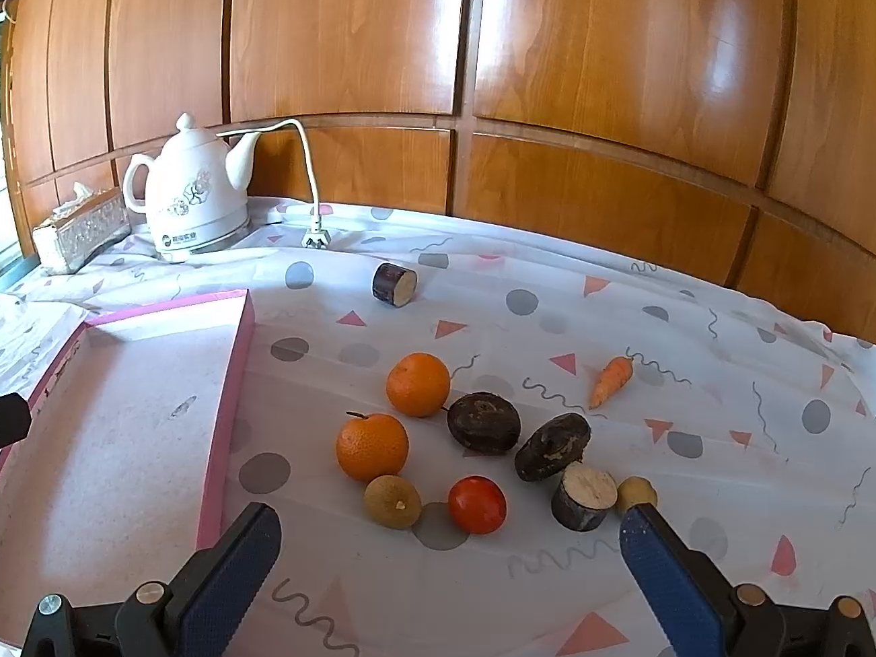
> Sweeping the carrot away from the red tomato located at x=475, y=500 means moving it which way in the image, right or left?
Right
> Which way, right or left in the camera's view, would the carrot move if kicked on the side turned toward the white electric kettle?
Right
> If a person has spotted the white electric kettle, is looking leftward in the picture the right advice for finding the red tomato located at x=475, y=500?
No
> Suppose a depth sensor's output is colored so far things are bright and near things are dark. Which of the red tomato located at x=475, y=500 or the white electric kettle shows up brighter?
The white electric kettle
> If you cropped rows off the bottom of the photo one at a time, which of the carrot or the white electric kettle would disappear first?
The carrot
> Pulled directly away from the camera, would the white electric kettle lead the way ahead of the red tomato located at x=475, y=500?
Yes
